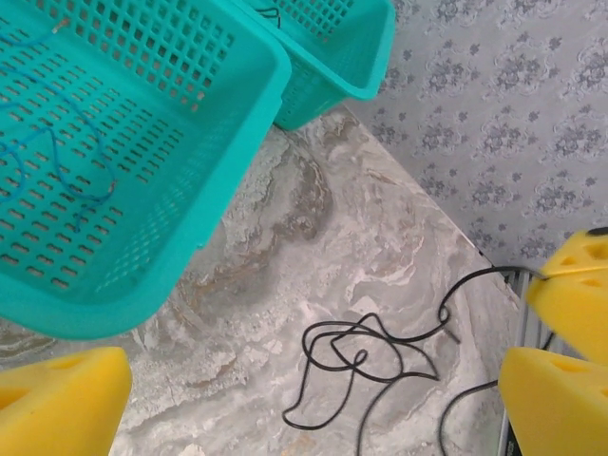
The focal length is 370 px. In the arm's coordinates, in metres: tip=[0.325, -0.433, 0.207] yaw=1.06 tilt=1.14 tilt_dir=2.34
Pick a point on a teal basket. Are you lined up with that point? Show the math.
Teal basket: pixel (178, 81)
Where the gripper would land if lowered vertically: (151, 436)
Error right in the image ≈ -0.050 m (measured in the arm's xy plane; from this camera angle, the point appears right of the landing spot)
Error up in the image ≈ 0.263 m
Image right, in the arm's axes = (cos(yaw), sin(yaw)) = (cos(1.06), sin(1.06)) = (0.489, 0.872)
Image up, in the arm's axes = (-sin(yaw), cos(yaw)) = (-0.872, 0.489)
Move = error right × image right + error up × image up = -0.050 × (0.489, 0.872) + 0.263 × (-0.872, 0.489) = (-0.254, 0.085) m
Goal = tip + move = (0.325, -0.433) + (-0.254, 0.085) = (0.071, -0.348) m
Distance to move = √((-0.254)² + 0.085²) = 0.268 m
Lined up (within 0.02 m)? 0.268 ≥ 0.02, so no
